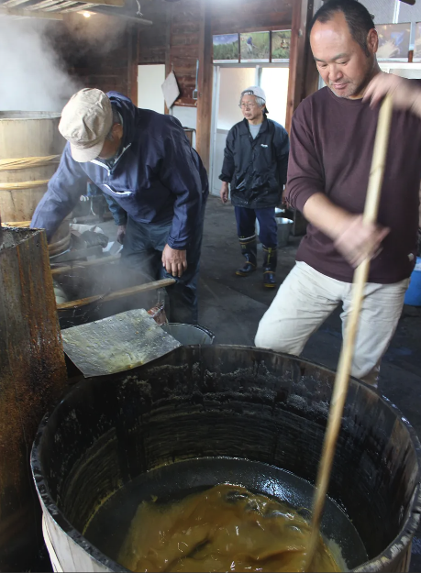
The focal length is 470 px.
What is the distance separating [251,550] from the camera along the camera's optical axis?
1921mm

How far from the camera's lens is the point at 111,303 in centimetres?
288

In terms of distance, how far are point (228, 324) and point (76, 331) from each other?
100 inches

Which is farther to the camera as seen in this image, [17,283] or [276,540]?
[276,540]

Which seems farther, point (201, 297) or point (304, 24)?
point (304, 24)

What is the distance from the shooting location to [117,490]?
2240 millimetres

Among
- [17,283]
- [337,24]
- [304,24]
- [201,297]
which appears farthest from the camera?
[304,24]

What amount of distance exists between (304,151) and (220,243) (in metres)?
4.82

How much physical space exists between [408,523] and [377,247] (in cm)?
98

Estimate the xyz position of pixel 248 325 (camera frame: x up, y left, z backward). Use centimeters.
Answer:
(-38, -36, -452)

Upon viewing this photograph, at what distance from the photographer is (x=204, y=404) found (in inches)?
91.0

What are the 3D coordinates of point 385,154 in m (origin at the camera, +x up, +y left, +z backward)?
(0.57, -0.75, -2.03)

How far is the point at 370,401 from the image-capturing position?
1.94m

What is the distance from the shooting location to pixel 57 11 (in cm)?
383

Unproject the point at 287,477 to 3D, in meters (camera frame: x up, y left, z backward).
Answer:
(-0.95, -0.38, -2.35)

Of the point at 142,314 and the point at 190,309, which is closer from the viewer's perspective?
the point at 142,314

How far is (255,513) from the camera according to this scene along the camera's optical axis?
212cm

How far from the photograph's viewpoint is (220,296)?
518 cm

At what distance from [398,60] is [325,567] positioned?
216 inches

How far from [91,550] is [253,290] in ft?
14.0

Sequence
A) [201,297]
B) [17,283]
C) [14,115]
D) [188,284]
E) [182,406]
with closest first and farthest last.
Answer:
1. [17,283]
2. [182,406]
3. [188,284]
4. [14,115]
5. [201,297]

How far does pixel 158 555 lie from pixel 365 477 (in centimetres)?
93

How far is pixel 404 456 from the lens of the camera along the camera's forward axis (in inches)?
68.1
